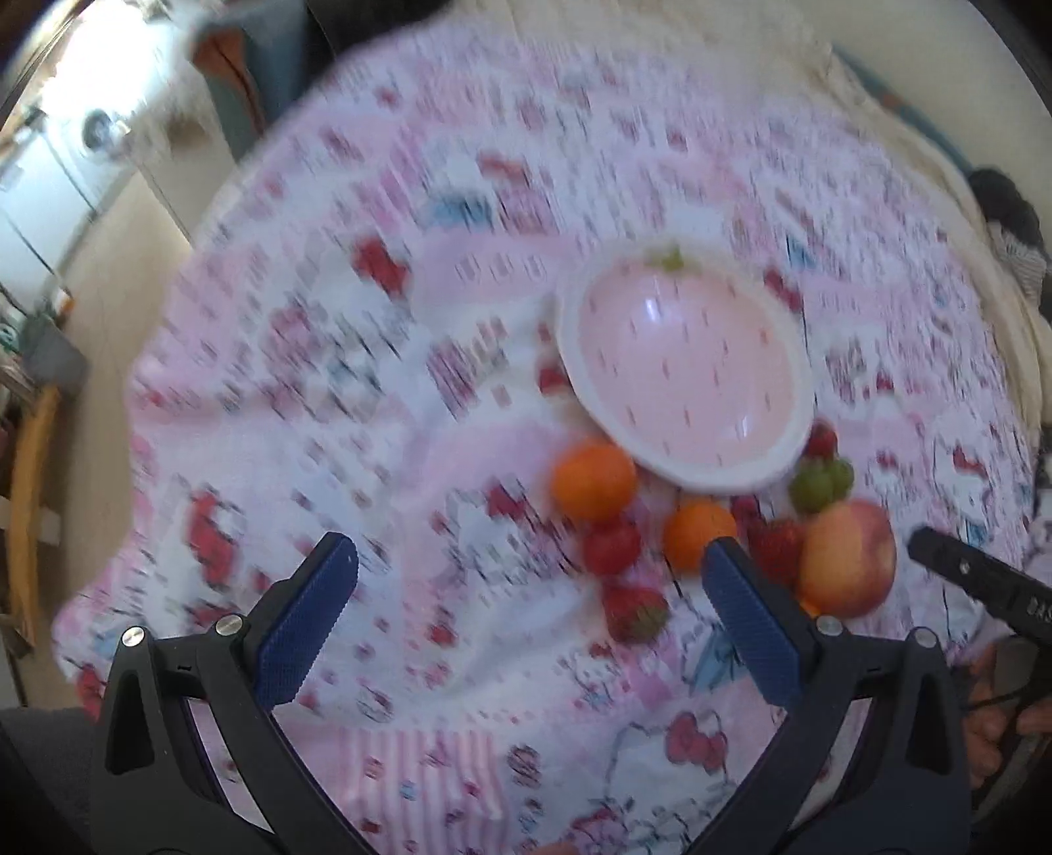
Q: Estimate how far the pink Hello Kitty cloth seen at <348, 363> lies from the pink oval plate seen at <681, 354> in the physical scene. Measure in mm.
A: 223 mm
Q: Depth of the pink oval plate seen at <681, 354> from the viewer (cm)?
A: 27 cm
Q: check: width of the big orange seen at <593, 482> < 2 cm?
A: nope
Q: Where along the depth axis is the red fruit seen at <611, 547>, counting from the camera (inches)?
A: 8 in
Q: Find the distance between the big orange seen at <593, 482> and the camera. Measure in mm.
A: 190 mm
